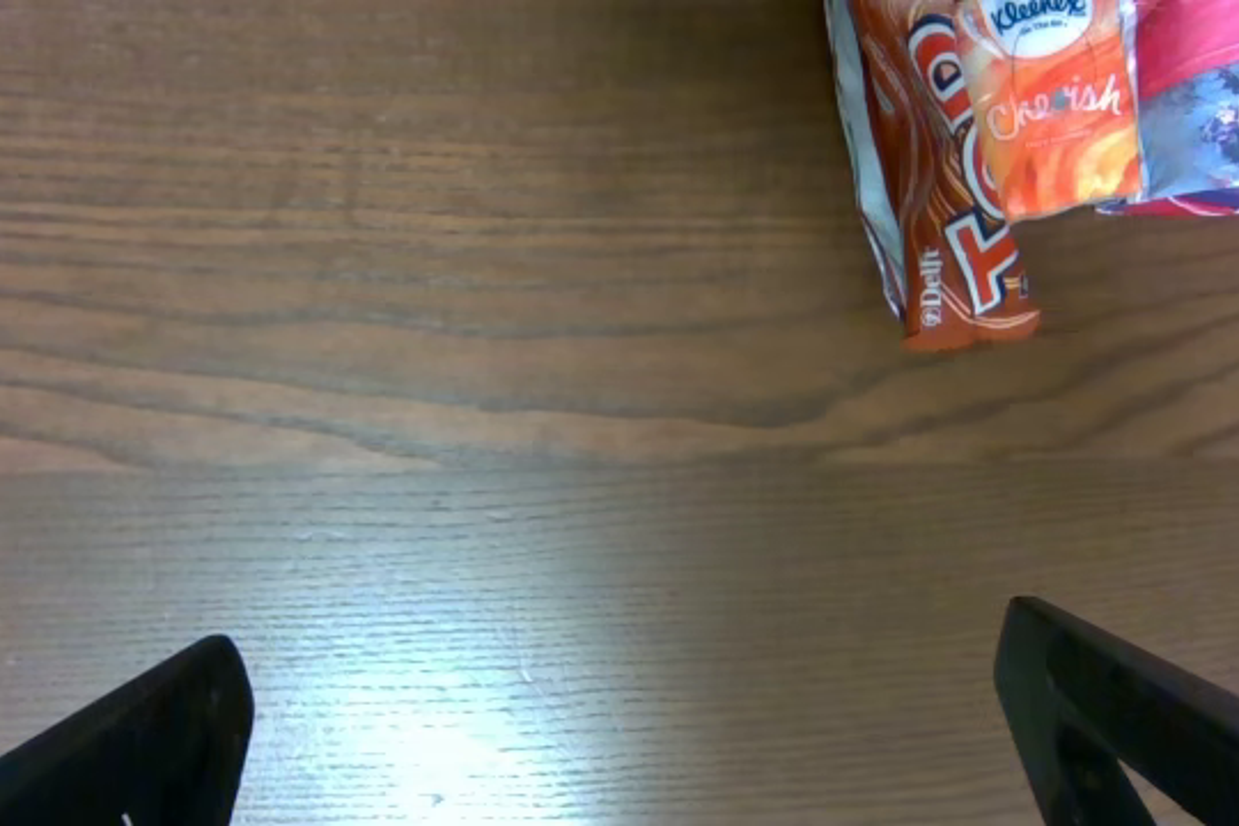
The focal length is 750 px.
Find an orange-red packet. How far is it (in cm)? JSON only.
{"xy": [1042, 47], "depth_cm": 23.4}
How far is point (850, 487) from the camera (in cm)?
28.0
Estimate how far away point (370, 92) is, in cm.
24.9
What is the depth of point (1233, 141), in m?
0.221
